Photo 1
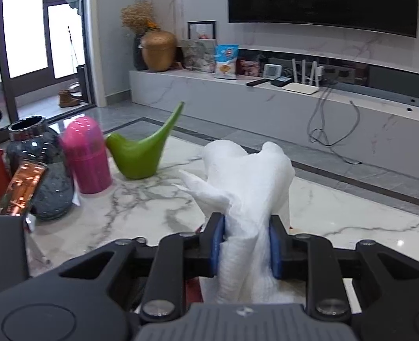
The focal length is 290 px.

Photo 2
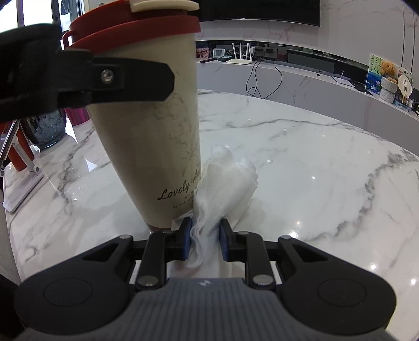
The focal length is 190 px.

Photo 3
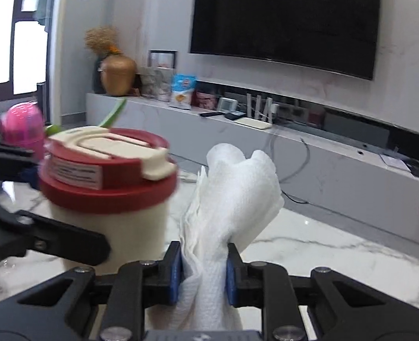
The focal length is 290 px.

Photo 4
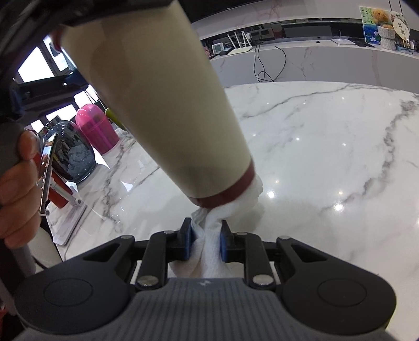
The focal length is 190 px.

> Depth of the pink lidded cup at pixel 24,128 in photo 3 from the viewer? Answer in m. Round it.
0.47 m
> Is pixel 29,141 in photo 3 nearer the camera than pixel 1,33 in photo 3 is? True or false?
True
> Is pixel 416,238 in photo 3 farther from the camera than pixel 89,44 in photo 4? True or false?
True
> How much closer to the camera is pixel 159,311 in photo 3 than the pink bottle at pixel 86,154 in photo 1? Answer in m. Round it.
0.44 m
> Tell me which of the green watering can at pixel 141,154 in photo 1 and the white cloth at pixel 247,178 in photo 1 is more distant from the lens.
The green watering can
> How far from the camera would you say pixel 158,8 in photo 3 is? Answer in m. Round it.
2.07 m
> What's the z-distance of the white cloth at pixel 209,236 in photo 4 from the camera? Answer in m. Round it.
0.12 m
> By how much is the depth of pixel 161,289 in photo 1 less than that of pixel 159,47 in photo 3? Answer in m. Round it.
2.08 m
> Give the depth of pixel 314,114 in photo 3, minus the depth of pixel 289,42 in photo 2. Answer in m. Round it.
0.44 m
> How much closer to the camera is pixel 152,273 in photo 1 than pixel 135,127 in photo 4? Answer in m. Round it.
0.03 m
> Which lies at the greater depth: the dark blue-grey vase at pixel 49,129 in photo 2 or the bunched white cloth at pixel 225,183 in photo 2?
The dark blue-grey vase
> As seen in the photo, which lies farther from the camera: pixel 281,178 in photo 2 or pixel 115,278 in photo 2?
Pixel 281,178 in photo 2
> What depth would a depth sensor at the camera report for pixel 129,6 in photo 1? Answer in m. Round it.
2.25 m
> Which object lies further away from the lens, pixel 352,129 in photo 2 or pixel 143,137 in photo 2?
Pixel 352,129 in photo 2
